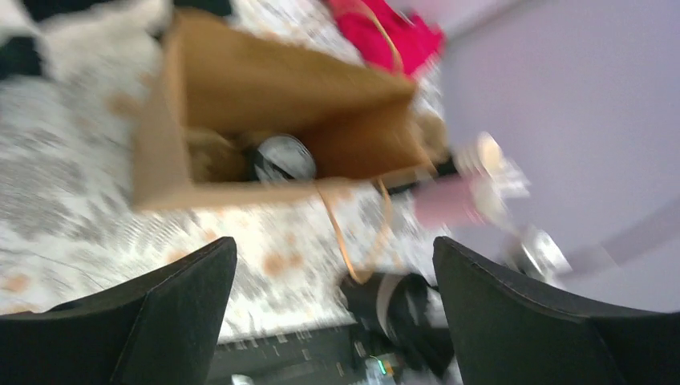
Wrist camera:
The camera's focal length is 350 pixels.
<question>lateral offset of the bag at <241, 83> from the gripper fingers, in centimeters? Round it. Digits only. Use signs: + is left.</question>
<answer>10</answer>
<question>What is the forward (approach-axis) distance from the jaw tips to the bag at <241, 83>, in centimeters? Round it. Digits only.</question>
<answer>23</answer>
